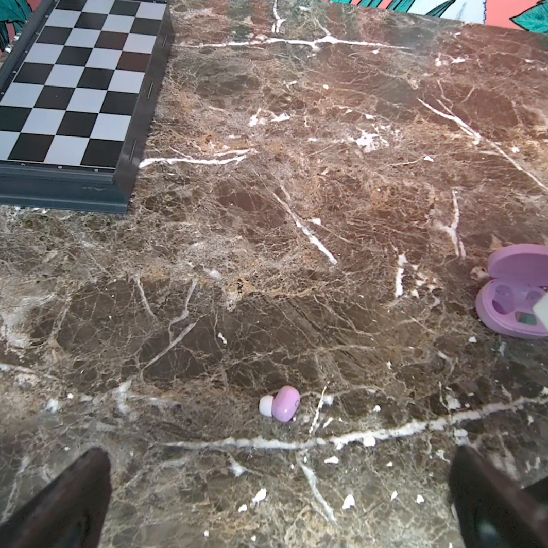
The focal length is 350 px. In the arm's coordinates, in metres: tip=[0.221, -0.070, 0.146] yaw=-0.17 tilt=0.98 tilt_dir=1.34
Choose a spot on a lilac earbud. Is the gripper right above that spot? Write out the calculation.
Lilac earbud: pixel (277, 407)
Going straight down, the gripper lands at: (251, 471)
Error right in the picture ≈ 0.014 m
Error up in the picture ≈ 0.034 m
Picture right, in the arm's axes = (cos(yaw), sin(yaw)) = (cos(-0.17), sin(-0.17)) = (0.986, -0.169)
Picture up, in the arm's axes = (-sin(yaw), cos(yaw)) = (0.169, 0.986)
Move = error right × picture right + error up × picture up = 0.014 × (0.986, -0.169) + 0.034 × (0.169, 0.986) = (0.020, 0.031) m
New position = tip + move = (0.221, -0.070) + (0.020, 0.031) = (0.241, -0.039) m
Length of the move = √(0.020² + 0.031²) = 0.037 m
Lined up (within 0.02 m)? 0.037 ≥ 0.02, so no
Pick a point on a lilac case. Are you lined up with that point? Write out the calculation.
Lilac case: pixel (528, 268)
Going straight down, the gripper lands at: (251, 471)
Error right in the picture ≈ 0.199 m
Error up in the picture ≈ 0.122 m
Picture right, in the arm's axes = (cos(yaw), sin(yaw)) = (cos(-0.17), sin(-0.17)) = (0.986, -0.169)
Picture up, in the arm's axes = (-sin(yaw), cos(yaw)) = (0.169, 0.986)
Move = error right × picture right + error up × picture up = 0.199 × (0.986, -0.169) + 0.122 × (0.169, 0.986) = (0.217, 0.087) m
New position = tip + move = (0.221, -0.070) + (0.217, 0.087) = (0.438, 0.017) m
Length of the move = √(0.217² + 0.087²) = 0.234 m
Lined up (within 0.02 m)? 0.234 ≥ 0.02, so no
